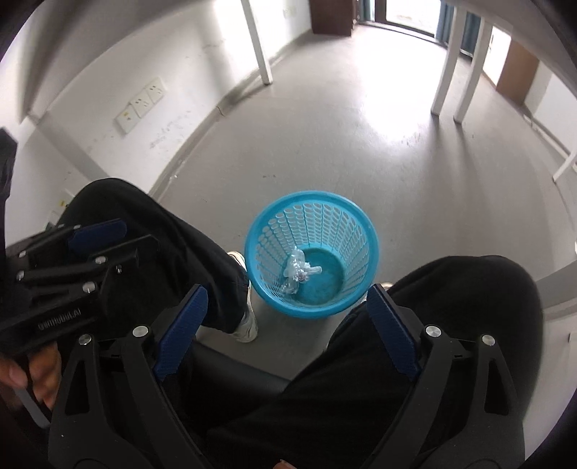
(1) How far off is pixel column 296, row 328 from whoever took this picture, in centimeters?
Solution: 62.9
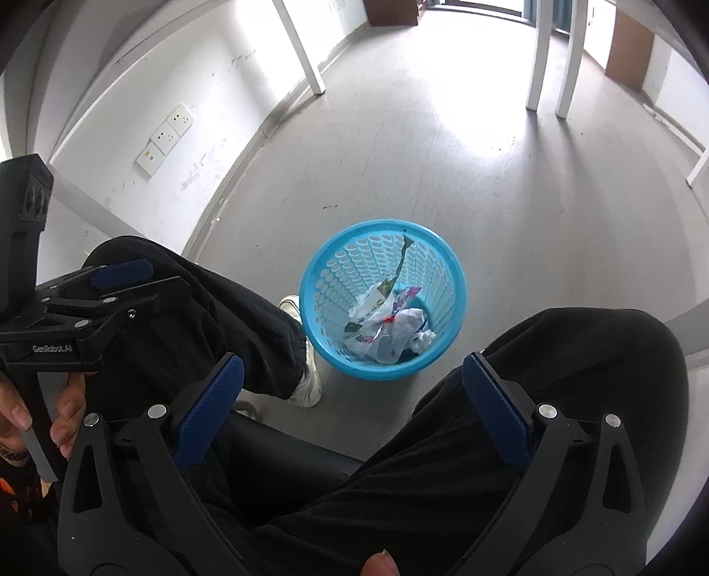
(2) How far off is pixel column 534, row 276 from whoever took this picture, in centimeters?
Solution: 62.8
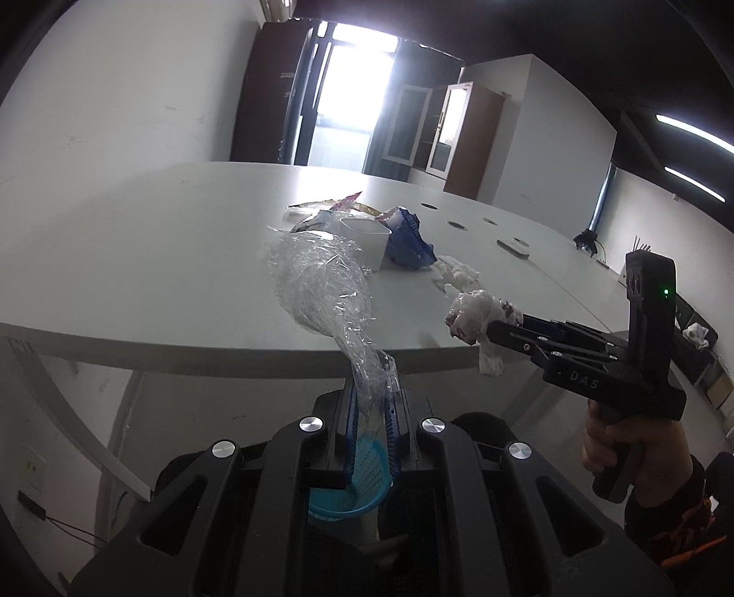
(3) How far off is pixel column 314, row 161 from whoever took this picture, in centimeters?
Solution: 290.1
